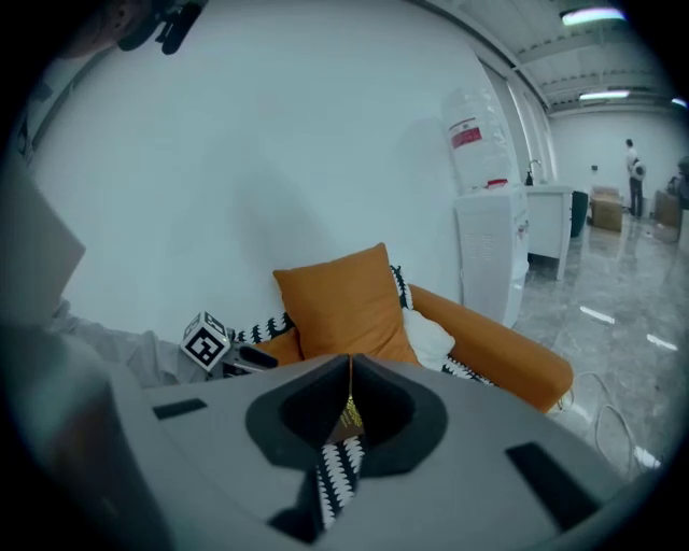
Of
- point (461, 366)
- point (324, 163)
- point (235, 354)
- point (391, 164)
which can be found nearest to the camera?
point (235, 354)

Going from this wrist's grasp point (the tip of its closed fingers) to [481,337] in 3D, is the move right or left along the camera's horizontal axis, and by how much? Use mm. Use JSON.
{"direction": "right", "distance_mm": 383}

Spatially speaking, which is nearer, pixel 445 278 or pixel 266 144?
pixel 266 144

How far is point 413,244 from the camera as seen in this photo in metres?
0.709

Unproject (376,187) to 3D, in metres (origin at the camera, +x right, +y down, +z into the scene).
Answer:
(0.112, -0.344, 0.593)

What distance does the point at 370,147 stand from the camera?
1.785 ft

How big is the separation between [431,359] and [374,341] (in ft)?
0.650

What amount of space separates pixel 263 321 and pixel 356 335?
37.0cm

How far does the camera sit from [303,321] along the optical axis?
18.27 inches

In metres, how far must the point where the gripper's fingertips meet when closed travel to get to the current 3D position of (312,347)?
0.395

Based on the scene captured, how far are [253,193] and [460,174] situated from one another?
0.933 m

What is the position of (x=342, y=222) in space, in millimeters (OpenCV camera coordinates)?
(-18, -196, 587)

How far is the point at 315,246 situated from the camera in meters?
0.579

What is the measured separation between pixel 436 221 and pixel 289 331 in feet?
2.659

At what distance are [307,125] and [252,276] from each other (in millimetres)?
584

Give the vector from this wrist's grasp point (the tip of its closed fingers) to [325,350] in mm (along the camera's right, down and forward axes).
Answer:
(-57, 164, 333)

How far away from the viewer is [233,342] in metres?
0.282

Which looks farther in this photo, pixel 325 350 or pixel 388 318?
pixel 388 318

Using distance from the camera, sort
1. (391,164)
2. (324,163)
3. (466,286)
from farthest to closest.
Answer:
(466,286), (391,164), (324,163)

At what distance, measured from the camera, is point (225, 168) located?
1.360 ft

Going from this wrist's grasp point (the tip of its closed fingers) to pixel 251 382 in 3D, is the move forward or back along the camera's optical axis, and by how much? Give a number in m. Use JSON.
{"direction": "back", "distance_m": 0.049}

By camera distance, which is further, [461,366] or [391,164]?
[391,164]

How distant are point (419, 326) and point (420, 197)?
0.556 meters

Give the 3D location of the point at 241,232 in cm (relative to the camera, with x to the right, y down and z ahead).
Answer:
(-36.1, -14.2, 48.8)

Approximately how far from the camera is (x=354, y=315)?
467 millimetres

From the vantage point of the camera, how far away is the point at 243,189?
455 millimetres

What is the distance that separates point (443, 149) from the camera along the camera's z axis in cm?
64.0
